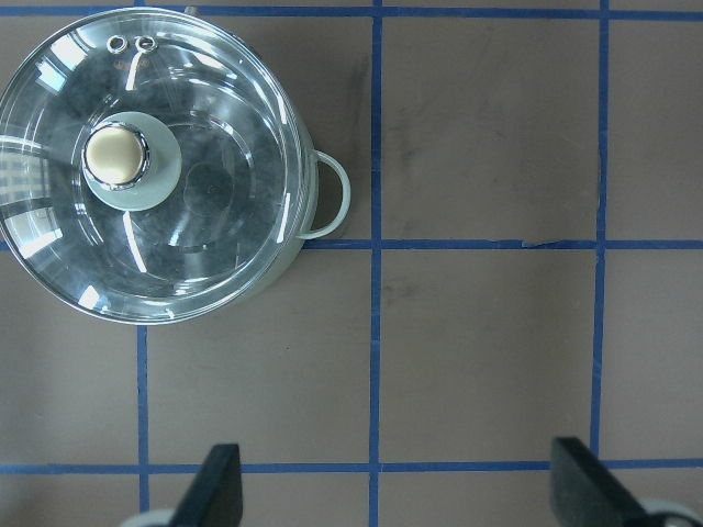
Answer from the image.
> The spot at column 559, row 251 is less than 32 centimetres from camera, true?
No
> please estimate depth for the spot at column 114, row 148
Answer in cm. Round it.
I'd estimate 32 centimetres.
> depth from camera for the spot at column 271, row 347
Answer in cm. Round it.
Somewhere near 53 centimetres.
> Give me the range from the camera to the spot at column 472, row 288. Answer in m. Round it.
0.53 metres from the camera.
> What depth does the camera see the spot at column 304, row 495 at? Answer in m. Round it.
Depth: 0.54 metres.
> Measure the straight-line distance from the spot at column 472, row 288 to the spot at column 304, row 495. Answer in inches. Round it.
About 11 inches.
